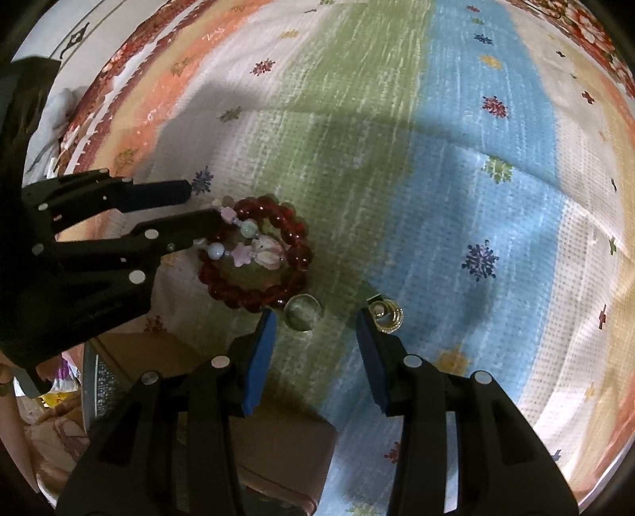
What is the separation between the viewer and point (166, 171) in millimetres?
165

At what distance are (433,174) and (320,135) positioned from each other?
0.072 m

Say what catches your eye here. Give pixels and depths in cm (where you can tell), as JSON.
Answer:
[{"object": "striped cloth", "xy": [457, 179], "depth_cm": 11.8}, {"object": "pastel bead bracelet", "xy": [254, 248]}, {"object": "brown box", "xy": [278, 449], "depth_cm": 8.1}, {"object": "dark red bead bracelet", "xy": [278, 234]}, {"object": "silver ring", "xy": [303, 312]}, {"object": "gold spiral ring", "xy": [387, 314]}]

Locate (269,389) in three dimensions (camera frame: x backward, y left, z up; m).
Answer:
(-0.128, 0.029, -0.079)

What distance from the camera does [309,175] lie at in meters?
0.138

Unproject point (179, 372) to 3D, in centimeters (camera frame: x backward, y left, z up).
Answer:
(-10.6, 7.5, -6.3)

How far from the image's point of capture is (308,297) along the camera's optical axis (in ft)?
0.424

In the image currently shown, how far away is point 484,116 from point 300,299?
0.566ft

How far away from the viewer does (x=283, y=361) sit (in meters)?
0.128

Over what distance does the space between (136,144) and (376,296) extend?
10.68 inches

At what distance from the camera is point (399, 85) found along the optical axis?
0.134 metres

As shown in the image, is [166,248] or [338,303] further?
[338,303]

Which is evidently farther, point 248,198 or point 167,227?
point 248,198

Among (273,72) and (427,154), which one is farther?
(273,72)

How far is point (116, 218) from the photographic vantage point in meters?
0.168

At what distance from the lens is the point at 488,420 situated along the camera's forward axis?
45mm

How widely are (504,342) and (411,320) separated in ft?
0.193

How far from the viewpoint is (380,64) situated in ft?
0.457
